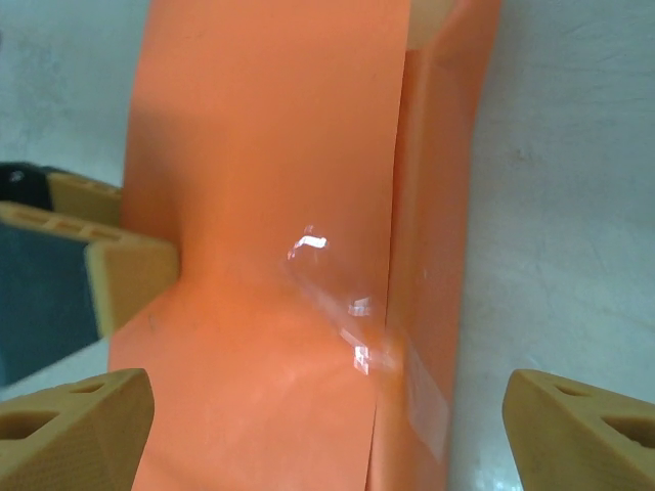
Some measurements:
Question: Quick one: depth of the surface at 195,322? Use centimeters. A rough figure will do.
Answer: 16 cm

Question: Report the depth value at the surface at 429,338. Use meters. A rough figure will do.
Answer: 0.14 m

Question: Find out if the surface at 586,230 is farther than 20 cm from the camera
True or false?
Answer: false

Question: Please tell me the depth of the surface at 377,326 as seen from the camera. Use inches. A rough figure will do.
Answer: 5 in

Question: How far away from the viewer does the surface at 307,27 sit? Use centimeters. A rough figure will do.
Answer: 14 cm

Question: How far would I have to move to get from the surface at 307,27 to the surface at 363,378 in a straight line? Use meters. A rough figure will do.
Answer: 0.12 m

